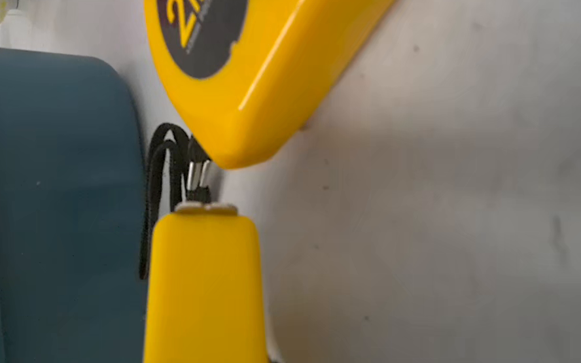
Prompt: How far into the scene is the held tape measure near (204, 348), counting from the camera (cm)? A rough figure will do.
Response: 8 centimetres

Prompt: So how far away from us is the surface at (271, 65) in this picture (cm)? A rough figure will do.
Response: 8 centimetres

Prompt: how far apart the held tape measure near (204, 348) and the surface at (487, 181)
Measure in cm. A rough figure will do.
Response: 5 centimetres

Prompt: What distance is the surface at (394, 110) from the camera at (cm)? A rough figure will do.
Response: 9 centimetres

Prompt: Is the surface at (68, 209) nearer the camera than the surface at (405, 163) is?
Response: no

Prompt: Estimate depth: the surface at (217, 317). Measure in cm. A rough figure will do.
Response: 8 centimetres

